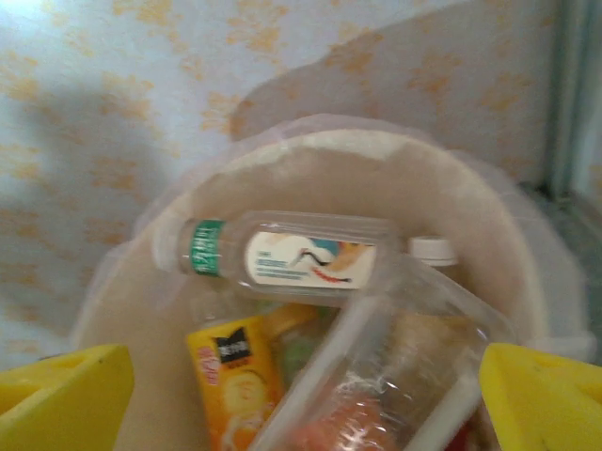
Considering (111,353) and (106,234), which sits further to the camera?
(106,234)

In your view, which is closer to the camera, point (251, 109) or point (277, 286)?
point (277, 286)

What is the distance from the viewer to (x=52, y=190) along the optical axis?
1.331 feet

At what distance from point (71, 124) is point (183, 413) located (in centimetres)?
29.0

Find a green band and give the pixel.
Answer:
[205, 248]

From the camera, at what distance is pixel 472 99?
0.411 metres

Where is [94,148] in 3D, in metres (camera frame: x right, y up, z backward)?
(-0.219, 0.077, -0.380)

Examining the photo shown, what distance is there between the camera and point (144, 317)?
27.6 centimetres

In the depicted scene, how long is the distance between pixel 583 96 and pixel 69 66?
0.508 meters

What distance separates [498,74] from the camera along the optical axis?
1.299ft

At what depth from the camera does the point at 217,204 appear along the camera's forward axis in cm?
30.1

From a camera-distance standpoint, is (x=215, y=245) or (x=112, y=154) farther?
(x=112, y=154)

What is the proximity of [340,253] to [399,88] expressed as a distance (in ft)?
0.823

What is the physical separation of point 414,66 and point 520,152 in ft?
0.688

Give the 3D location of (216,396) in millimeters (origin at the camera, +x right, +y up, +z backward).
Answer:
(-60, -118, -248)

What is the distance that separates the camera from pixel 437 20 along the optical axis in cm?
34.6

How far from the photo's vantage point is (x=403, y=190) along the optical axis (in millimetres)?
257

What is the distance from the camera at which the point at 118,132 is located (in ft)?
1.222

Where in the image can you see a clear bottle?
(405, 366)
